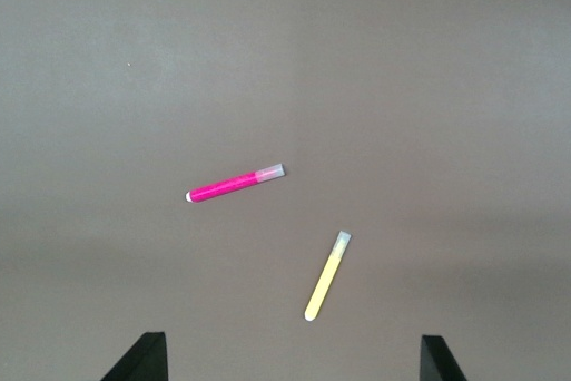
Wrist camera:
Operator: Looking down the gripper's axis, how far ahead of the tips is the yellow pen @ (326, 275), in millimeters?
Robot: About 409 millimeters.
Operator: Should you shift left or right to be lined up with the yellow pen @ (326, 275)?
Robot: Right.
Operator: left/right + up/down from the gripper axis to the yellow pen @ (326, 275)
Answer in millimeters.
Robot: Right 15 millimeters; down 107 millimeters.
